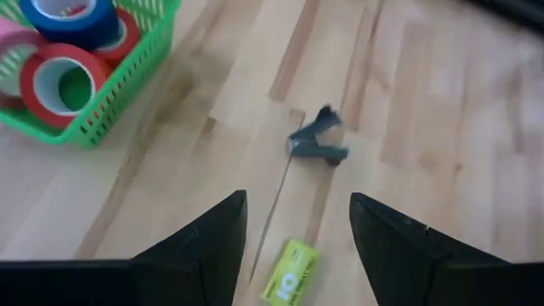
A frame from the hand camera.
Question: Could you tell me how far to the left or right the blue tape roll located at (86, 29) is from the fingers in cm? Number only. Count right as positive.
Answer: -15.6

Question: Gripper vs the blue tape roll located at (86, 29) in the camera picture: move up or move down to point straight at it?
Answer: up

Question: Is the yellow-green staple box located at (290, 281) within a radius of 6 cm around the gripper fingertips?
Answer: no

Question: How far do I need to slide sideways to line up with the red tape roll located at (59, 58) in cm? Number only. Count right as positive.
Answer: -17.6

Question: What is the forward (approach-axis) distance from the jaw tips to the red tape roll located at (59, 58) in cm? Number only.
Answer: 12.6

